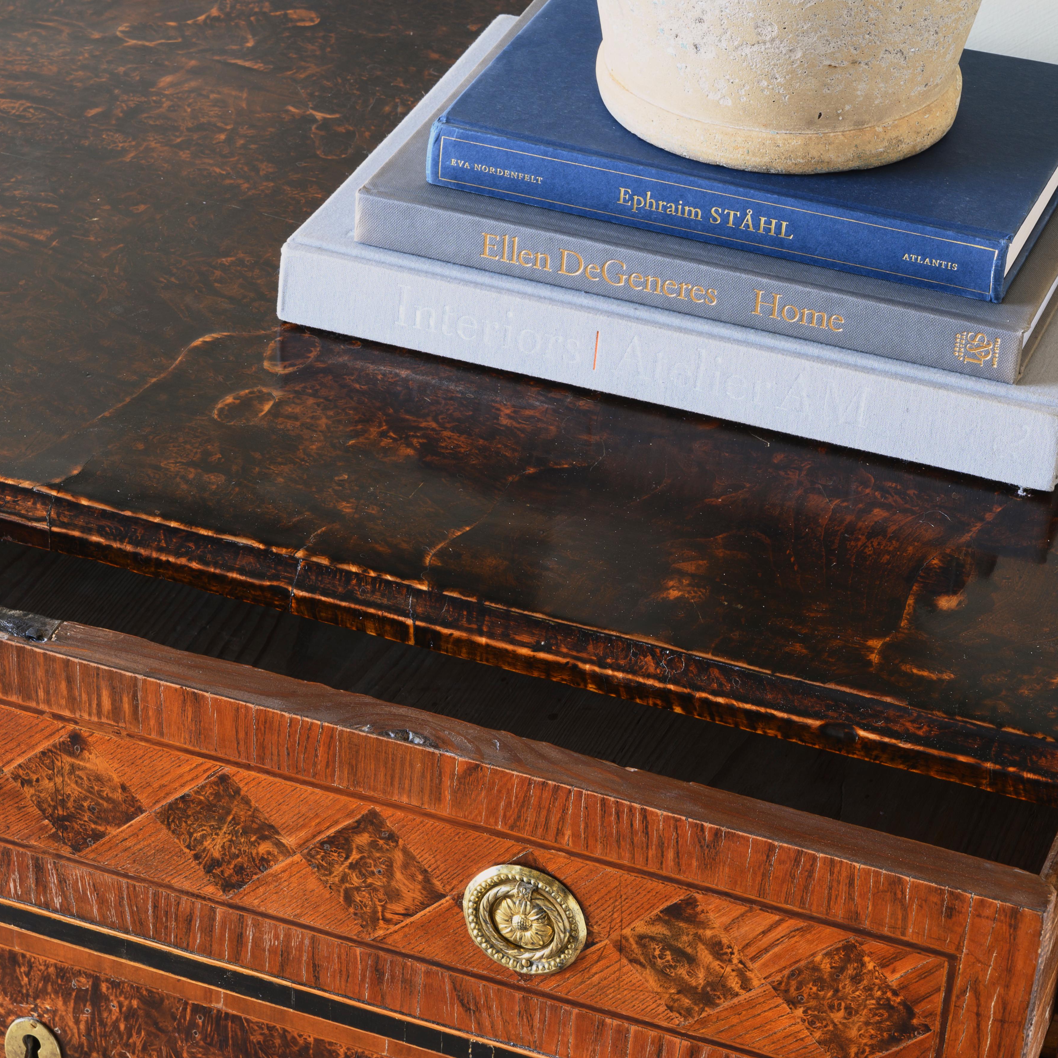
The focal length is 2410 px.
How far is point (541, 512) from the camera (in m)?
0.950
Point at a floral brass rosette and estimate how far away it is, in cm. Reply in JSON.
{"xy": [524, 919], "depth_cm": 91.3}
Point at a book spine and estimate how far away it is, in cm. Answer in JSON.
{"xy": [691, 290], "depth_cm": 96.9}
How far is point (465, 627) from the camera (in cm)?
90.0
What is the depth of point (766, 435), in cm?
99.4
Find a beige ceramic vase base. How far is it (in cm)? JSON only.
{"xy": [780, 143], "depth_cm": 96.3}
